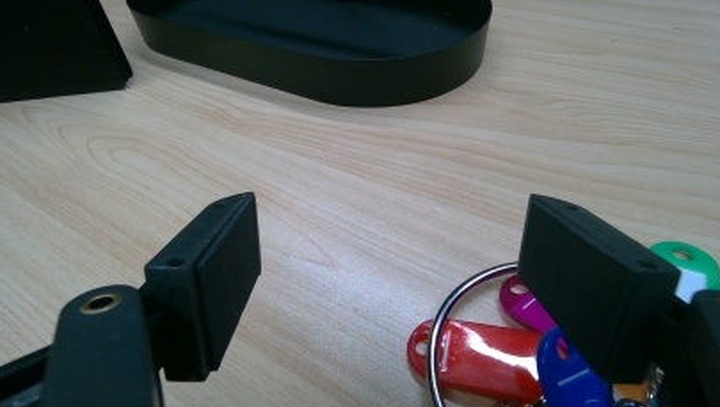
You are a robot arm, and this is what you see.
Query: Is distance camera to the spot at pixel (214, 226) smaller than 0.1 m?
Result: yes
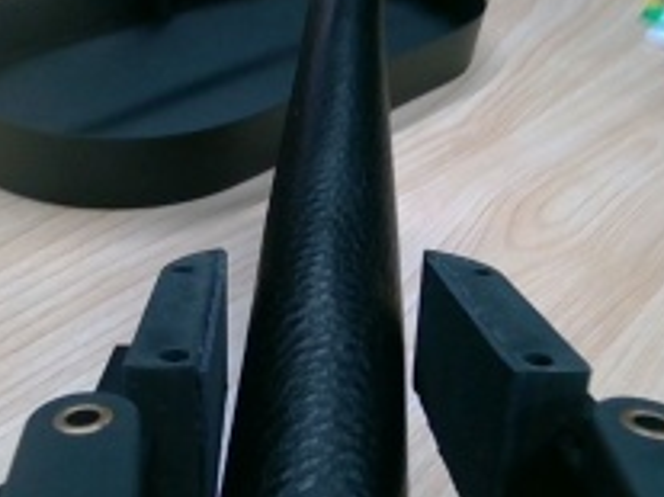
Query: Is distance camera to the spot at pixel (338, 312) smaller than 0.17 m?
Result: yes
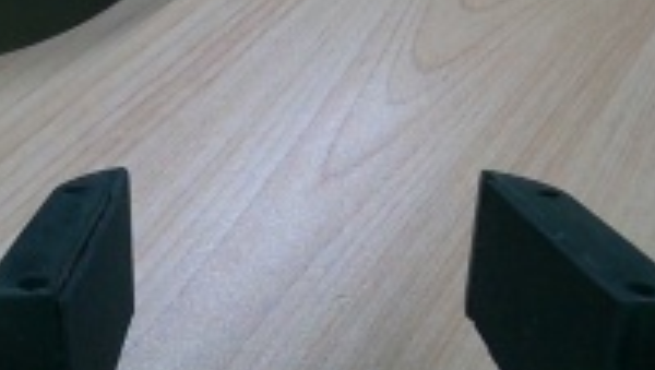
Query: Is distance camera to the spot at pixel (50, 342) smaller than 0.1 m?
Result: yes
